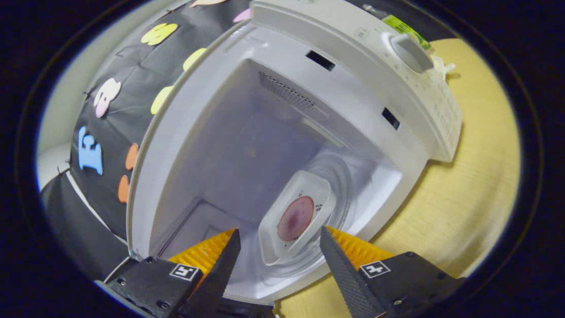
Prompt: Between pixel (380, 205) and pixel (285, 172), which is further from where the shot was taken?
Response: pixel (285, 172)

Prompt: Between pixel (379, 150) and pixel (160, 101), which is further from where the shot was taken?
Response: pixel (160, 101)

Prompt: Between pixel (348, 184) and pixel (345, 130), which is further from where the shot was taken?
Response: pixel (348, 184)

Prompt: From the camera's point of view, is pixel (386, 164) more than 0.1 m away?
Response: Yep

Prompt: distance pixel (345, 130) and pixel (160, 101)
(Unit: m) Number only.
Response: 0.63

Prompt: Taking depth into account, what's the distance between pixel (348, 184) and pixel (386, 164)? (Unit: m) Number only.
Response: 0.07

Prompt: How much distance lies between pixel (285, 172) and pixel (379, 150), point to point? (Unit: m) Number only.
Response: 0.31

